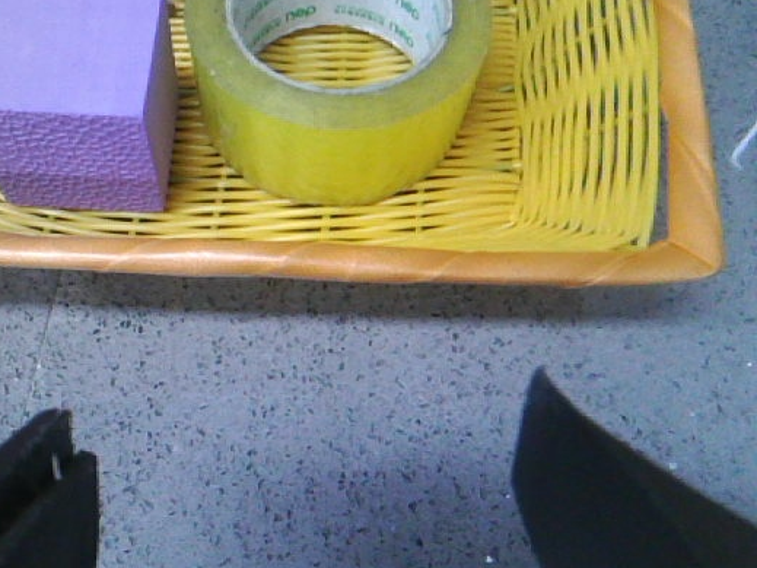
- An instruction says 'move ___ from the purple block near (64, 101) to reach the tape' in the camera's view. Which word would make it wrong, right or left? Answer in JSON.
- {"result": "left"}
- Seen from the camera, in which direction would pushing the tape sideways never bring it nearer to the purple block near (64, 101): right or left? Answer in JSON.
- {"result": "right"}
